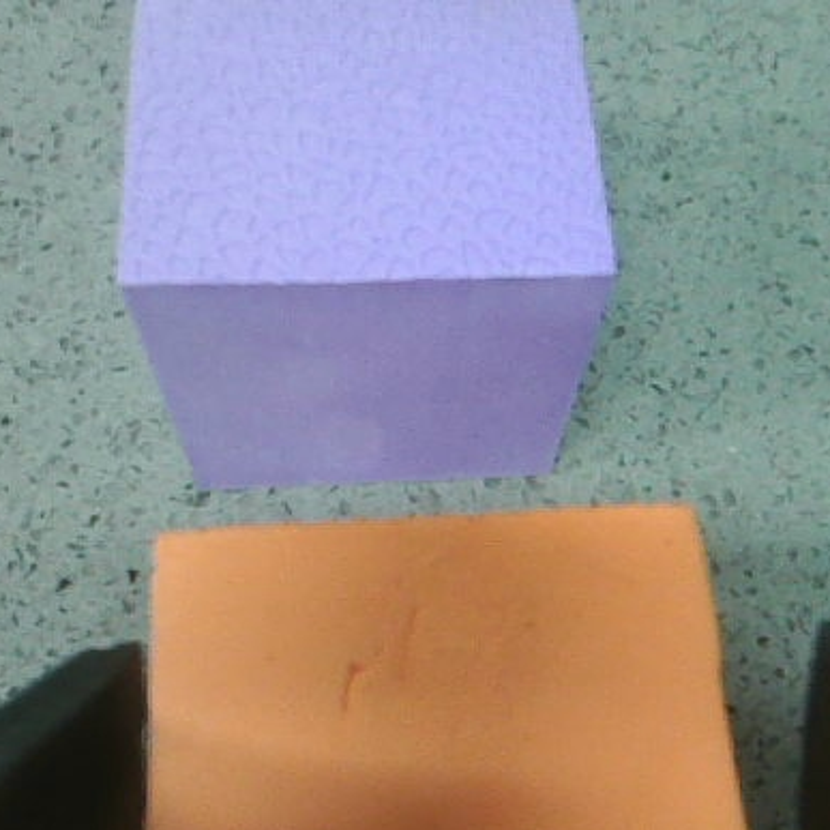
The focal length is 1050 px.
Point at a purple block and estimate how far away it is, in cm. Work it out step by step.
Location: (369, 256)
Endpoints: (121, 243), (610, 243)
Apparent span = 610 - 121 = 489 px
Actual span ≈ 5.9 cm
Depth = focal length · actual span / apparent span = 1050 · 5.9 / 489 = 12.7 cm
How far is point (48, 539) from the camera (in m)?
0.172
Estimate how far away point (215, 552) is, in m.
0.111
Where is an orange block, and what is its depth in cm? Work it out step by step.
Location: (447, 805)
Endpoints: (153, 767), (734, 767)
Apparent span = 734 - 153 = 581 px
Actual span ≈ 5.6 cm
Depth = focal length · actual span / apparent span = 1050 · 5.6 / 581 = 10.1 cm
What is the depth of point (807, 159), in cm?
21.7
